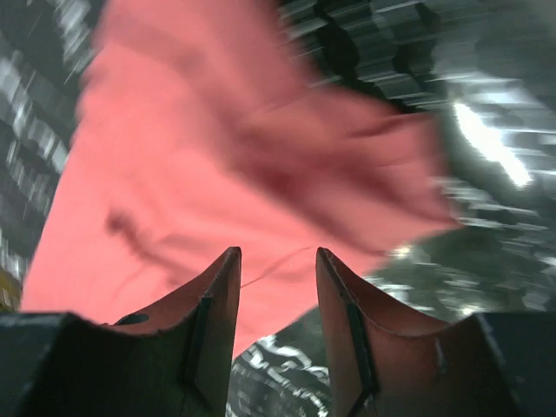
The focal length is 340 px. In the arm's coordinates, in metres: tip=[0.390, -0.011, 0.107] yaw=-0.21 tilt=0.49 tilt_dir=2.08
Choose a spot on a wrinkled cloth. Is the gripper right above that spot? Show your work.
Wrinkled cloth: at (207, 149)
Going straight down, the gripper lands at: (321, 182)
Error right in the image ≈ -0.083 m
Error up in the image ≈ 0.013 m
Image right, in the arm's axes = (cos(yaw), sin(yaw)) = (cos(-0.21), sin(-0.21)) = (0.978, -0.208)
Image up, in the arm's axes = (-sin(yaw), cos(yaw)) = (0.208, 0.978)
Move = error right · image right + error up · image up = -0.083 · (0.978, -0.208) + 0.013 · (0.208, 0.978) = (-0.078, 0.030) m
Target = tip + move = (0.390, -0.011) + (-0.078, 0.030) = (0.312, 0.019) m
Length of the move = √((-0.078)² + 0.030²) = 0.084 m
Lined up (within 0.02 m)? 0.084 ≥ 0.02, so no
